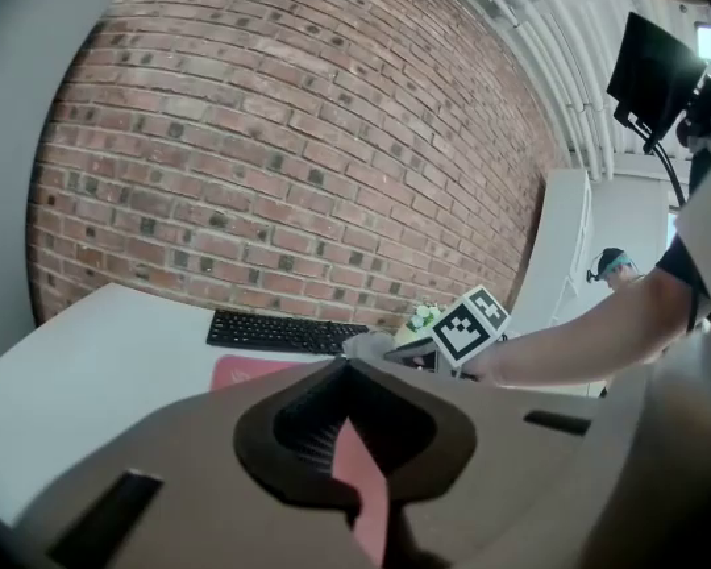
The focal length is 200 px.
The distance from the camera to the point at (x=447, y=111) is 0.527 meters.
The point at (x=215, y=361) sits 0.301 meters from the camera.
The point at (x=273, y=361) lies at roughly 0.372 meters from the camera.
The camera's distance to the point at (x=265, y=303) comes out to 0.506 meters.
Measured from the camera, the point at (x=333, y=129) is 0.418 meters away.
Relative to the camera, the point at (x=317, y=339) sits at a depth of 0.474 meters.
